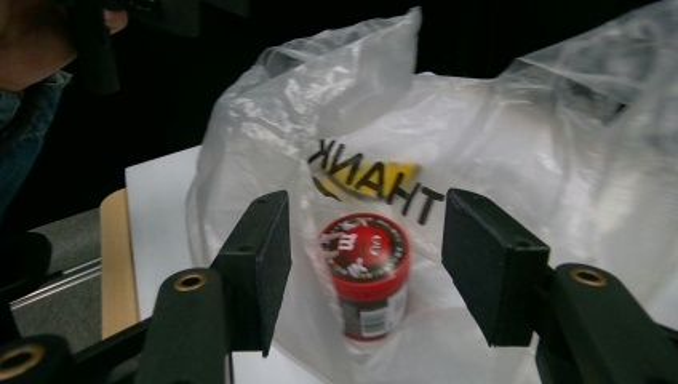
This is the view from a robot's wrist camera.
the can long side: 3.4 inches
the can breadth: 1.9 inches
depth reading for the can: 9.2 inches
